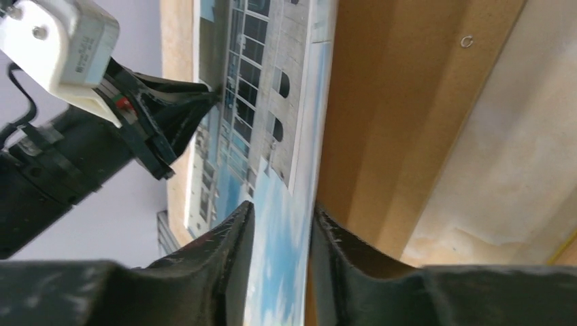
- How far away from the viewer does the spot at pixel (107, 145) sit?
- I'd estimate 211 mm.
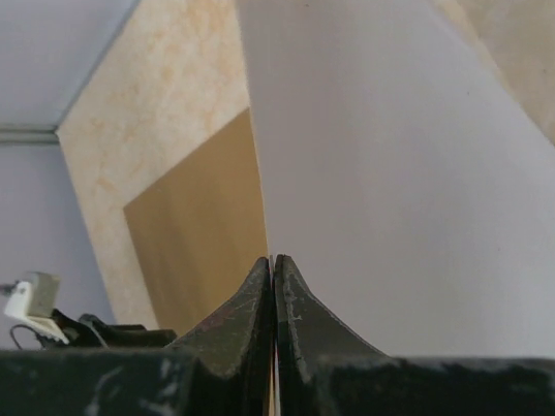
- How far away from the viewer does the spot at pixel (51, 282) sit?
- I'd estimate 447 mm.
